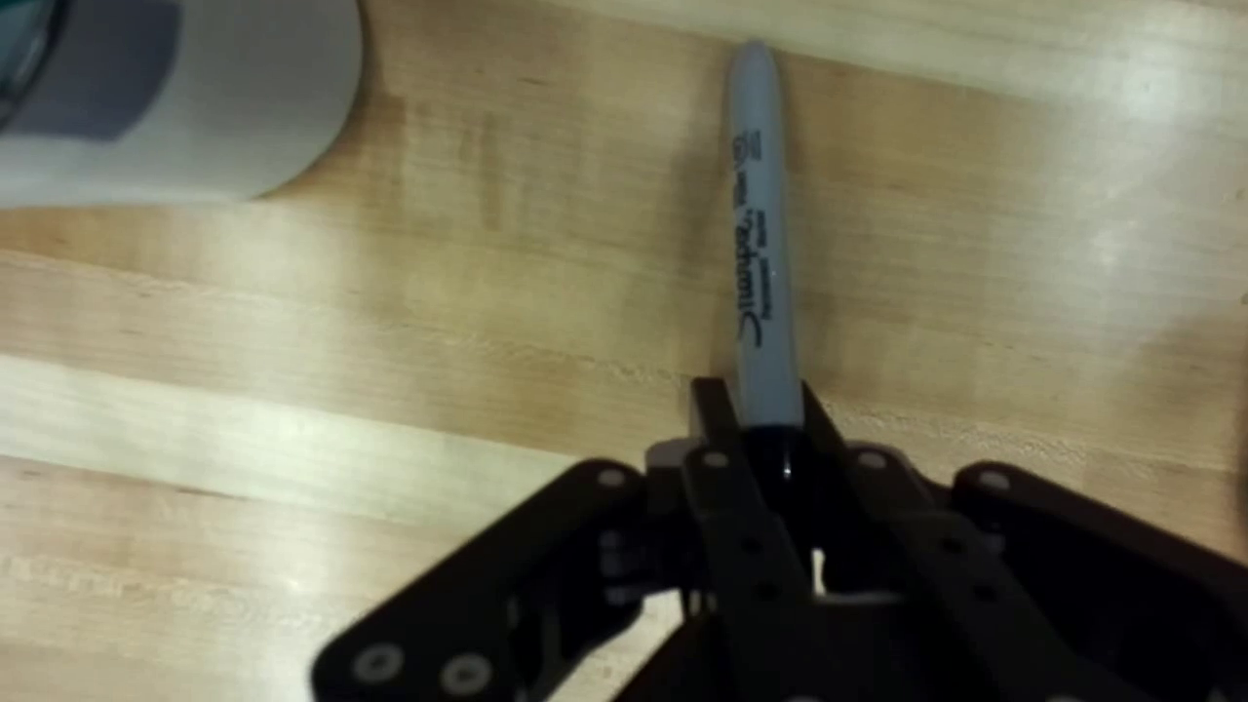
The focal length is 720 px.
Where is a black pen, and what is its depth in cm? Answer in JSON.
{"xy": [765, 254], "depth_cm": 15.6}
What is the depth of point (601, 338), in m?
0.182
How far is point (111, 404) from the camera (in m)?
0.185
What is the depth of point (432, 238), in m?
0.177
